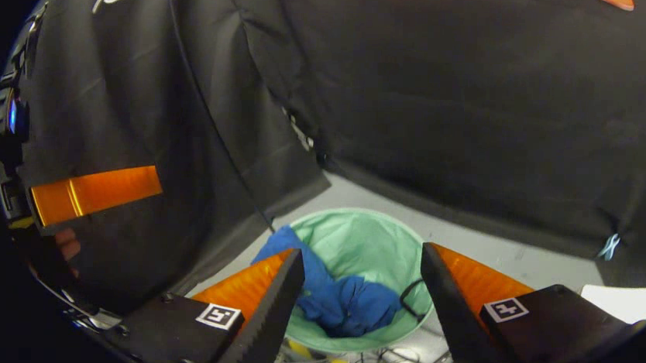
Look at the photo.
1. How much distance separates the camera from the grey floor at 477,244? Roughly is fine. Answer "None" if you can't see it.
Around 0.80 meters
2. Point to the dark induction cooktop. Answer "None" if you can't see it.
None
